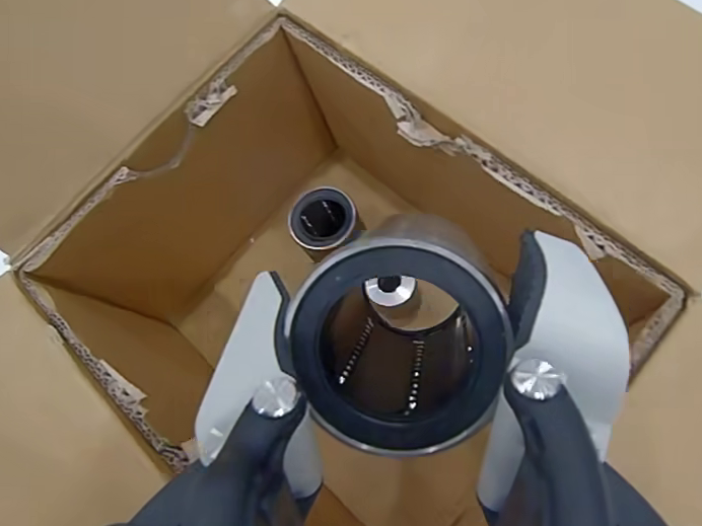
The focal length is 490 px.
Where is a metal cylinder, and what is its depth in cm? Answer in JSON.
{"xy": [324, 218], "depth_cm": 37.9}
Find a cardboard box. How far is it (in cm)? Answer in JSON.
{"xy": [102, 99], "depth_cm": 28.1}
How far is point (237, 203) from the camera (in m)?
0.39
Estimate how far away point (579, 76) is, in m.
0.25
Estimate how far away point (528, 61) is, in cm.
26.1
